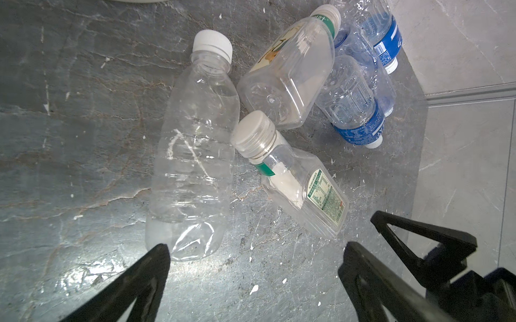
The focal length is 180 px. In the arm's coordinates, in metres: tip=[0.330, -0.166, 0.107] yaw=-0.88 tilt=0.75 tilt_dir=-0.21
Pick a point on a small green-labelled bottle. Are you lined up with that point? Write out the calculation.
Small green-labelled bottle: pixel (301, 189)
Going straight down, the gripper lands at: (196, 208)
Offset right in the image: about 0.082 m
Offset up in the image: about 0.016 m
Image right, in the arm's axes = (cos(yaw), sin(yaw)) = (cos(-0.88), sin(-0.88)) = (0.637, -0.771)
Image up, in the arm's axes = (-sin(yaw), cos(yaw)) = (0.771, 0.637)
Move = offset right * image right + offset up * image up = 0.082 * (0.637, -0.771) + 0.016 * (0.771, 0.637) = (0.065, -0.053) m
Target = tip + move = (0.330, -0.166) + (0.065, -0.053) = (0.395, -0.219) m
Length of the move = sqrt(0.065^2 + (-0.053)^2) = 0.084 m
Lined up (within 0.02 m)? 0.084 >= 0.02, so no
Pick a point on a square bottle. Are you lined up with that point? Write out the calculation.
Square bottle: pixel (287, 78)
Going straight down, the gripper lands at: (196, 208)
Offset right in the image: about 0.057 m
Offset up in the image: about 0.108 m
Image right, in the arm's axes = (cos(yaw), sin(yaw)) = (cos(-0.88), sin(-0.88)) = (0.637, -0.771)
Image up, in the arm's axes = (-sin(yaw), cos(yaw)) = (0.771, 0.637)
Move = offset right * image right + offset up * image up = 0.057 * (0.637, -0.771) + 0.108 * (0.771, 0.637) = (0.120, 0.025) m
Target = tip + move = (0.330, -0.166) + (0.120, 0.025) = (0.450, -0.141) m
Length of the move = sqrt(0.120^2 + 0.025^2) = 0.123 m
Lined up (within 0.02 m)? 0.123 >= 0.02, so no
